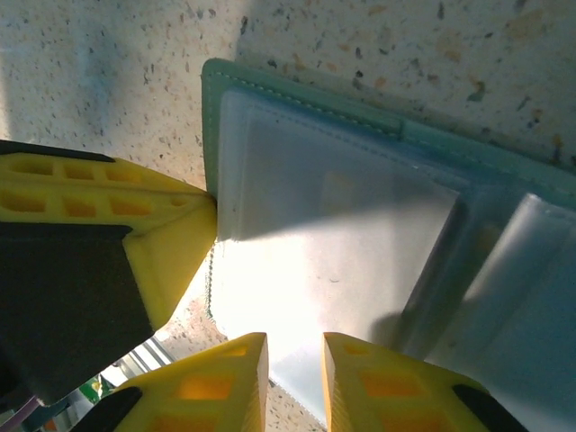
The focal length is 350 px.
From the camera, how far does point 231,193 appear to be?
4.02 inches

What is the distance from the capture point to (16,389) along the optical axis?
0.308ft

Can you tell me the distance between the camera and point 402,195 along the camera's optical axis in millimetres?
70

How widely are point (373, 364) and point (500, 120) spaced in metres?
0.052

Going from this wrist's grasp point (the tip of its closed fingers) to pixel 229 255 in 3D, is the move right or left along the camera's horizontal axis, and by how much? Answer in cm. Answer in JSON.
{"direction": "left", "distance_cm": 2.1}

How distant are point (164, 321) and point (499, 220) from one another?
87 mm

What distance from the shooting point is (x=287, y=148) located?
0.083 meters

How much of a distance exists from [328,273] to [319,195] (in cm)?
2.1

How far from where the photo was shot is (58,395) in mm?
92

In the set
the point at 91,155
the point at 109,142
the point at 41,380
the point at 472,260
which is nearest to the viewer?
the point at 472,260

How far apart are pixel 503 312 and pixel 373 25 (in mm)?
62

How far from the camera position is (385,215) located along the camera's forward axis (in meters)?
0.074

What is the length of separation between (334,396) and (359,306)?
0.023 meters

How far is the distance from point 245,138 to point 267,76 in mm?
17

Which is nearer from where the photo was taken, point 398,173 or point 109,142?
point 398,173

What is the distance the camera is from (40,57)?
0.172m

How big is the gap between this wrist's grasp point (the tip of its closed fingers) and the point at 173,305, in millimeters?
37

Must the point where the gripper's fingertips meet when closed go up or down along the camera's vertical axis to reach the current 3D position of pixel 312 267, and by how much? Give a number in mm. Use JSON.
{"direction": "up", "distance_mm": 22}

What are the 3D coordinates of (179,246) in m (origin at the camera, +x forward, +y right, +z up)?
(0.098, -0.030, -0.007)

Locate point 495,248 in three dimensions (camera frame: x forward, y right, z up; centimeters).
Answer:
(6.3, 3.7, -0.5)

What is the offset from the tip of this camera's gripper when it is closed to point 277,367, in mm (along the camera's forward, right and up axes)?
(29, -5, -17)

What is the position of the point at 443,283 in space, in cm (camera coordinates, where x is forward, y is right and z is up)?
(7.2, 3.1, -1.3)

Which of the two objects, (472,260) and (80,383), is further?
(80,383)

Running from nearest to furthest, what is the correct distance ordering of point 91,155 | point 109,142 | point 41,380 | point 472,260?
point 472,260 < point 41,380 < point 91,155 < point 109,142

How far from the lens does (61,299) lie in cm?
8.0

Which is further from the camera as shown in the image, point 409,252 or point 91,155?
point 91,155

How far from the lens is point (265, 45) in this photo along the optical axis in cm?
8.8
